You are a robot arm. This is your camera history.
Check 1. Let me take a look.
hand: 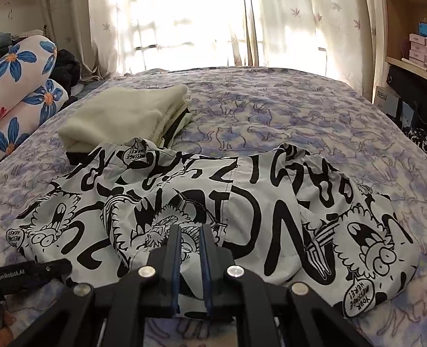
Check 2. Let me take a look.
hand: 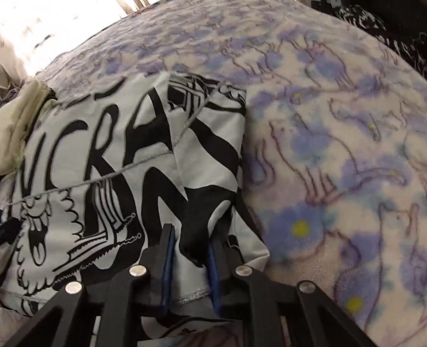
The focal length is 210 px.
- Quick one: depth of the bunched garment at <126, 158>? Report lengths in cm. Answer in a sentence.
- The range from the camera to the bunched garment at <126, 158> is 15.7 centimetres.
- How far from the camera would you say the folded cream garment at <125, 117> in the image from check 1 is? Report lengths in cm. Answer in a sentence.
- Seen from the camera, the folded cream garment at <125, 117> in the image from check 1 lies at a depth of 44.4 centimetres.
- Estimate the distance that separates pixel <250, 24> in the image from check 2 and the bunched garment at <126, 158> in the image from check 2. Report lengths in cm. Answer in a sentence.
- The distance of pixel <250, 24> in the image from check 2 from the bunched garment at <126, 158> in the image from check 2 is about 38.3 centimetres.
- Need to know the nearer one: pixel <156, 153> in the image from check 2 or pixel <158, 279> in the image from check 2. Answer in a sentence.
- Looking at pixel <156, 153> in the image from check 2 and pixel <158, 279> in the image from check 2, what sits nearer the lens is pixel <158, 279> in the image from check 2.
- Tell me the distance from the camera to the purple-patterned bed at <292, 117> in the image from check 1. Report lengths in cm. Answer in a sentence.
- The camera sees the purple-patterned bed at <292, 117> in the image from check 1 at a depth of 56.7 centimetres.
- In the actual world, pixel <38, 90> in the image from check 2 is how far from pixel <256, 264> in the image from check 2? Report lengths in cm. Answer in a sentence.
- The actual distance between pixel <38, 90> in the image from check 2 and pixel <256, 264> in the image from check 2 is close to 62.7 centimetres.
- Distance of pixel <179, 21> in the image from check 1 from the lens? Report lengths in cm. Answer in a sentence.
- Pixel <179, 21> in the image from check 1 sits 106.2 centimetres from the camera.
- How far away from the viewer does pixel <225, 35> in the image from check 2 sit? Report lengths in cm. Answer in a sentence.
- Relative to the camera, pixel <225, 35> in the image from check 2 sits at a depth of 35.7 centimetres.
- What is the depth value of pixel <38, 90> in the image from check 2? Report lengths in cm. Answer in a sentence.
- Pixel <38, 90> in the image from check 2 lies at roughly 39.1 centimetres from the camera.
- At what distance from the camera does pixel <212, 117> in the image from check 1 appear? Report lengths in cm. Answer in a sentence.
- The camera sees pixel <212, 117> in the image from check 1 at a depth of 57.8 centimetres.
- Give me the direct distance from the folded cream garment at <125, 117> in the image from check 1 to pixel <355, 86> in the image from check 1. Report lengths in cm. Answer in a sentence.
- Pixel <355, 86> in the image from check 1 lies at a distance from the folded cream garment at <125, 117> in the image from check 1 of about 125.0 centimetres.
